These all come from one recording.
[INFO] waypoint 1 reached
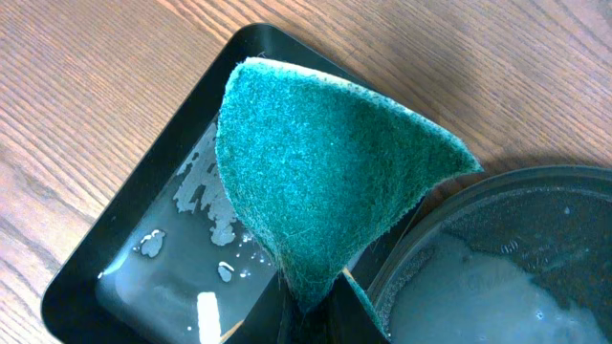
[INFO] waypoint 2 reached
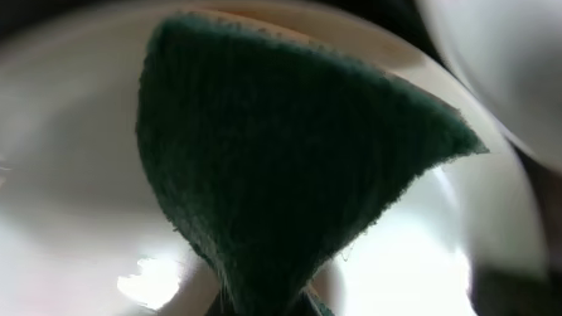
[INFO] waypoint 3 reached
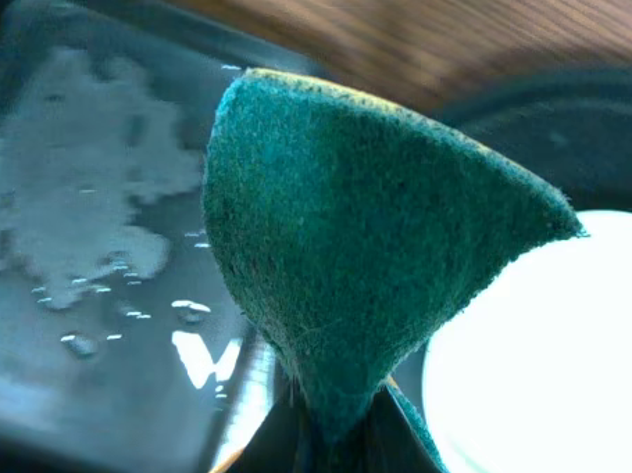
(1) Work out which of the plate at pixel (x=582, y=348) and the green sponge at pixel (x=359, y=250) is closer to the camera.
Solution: the green sponge
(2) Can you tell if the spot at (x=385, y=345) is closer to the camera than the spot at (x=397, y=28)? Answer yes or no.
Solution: yes
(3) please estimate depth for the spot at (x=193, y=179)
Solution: roughly 25.2 cm
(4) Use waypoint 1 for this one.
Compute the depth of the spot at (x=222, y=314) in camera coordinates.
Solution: roughly 25.1 cm
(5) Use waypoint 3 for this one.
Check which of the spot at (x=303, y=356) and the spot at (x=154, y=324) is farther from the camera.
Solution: the spot at (x=154, y=324)
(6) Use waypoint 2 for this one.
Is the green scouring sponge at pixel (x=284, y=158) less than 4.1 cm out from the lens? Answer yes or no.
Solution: no
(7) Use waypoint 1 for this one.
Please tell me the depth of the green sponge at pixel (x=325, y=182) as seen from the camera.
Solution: roughly 6.8 cm
